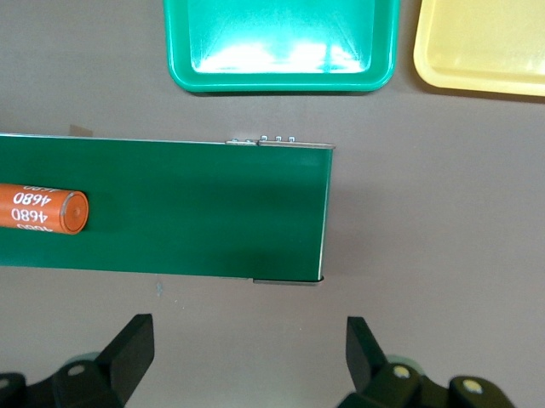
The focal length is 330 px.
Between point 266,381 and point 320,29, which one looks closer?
point 320,29

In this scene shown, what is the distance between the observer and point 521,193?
416mm

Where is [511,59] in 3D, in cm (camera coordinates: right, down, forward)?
(27.3, -16.8, 37.7)

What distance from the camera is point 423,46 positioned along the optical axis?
35.6cm

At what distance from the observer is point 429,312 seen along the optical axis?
459 millimetres

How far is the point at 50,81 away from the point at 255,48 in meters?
0.250

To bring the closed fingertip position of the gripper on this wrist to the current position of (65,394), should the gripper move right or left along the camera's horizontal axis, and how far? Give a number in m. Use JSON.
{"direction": "left", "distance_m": 0.050}

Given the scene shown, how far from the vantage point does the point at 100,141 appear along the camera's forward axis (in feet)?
1.118

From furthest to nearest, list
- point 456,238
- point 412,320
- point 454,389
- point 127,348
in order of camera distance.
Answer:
point 412,320, point 456,238, point 127,348, point 454,389

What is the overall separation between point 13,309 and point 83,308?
0.103 m

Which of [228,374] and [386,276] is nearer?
[386,276]

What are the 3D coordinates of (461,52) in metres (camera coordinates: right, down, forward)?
(0.216, -0.177, 0.376)

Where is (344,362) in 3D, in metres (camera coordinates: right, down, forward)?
(0.102, 0.231, 0.481)

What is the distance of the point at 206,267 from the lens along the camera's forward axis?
36.9cm

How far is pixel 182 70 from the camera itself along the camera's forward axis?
372 millimetres

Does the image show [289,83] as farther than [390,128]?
No

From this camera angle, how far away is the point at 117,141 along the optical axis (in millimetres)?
341

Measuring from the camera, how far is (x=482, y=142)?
401 mm

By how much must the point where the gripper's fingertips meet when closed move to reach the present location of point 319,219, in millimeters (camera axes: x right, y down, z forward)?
(60, -44, 196)

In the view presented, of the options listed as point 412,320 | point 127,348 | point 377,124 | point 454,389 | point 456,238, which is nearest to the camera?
point 454,389

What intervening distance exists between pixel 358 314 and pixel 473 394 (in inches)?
15.24

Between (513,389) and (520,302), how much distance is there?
146 millimetres

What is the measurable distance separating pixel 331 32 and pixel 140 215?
0.297m

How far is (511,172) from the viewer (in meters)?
0.409

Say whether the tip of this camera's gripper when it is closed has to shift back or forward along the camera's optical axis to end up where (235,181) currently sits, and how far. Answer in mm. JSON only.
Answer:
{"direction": "forward", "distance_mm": 184}

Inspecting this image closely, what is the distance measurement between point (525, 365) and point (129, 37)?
693 millimetres

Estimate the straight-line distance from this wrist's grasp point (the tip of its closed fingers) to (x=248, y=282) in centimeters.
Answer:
29.4
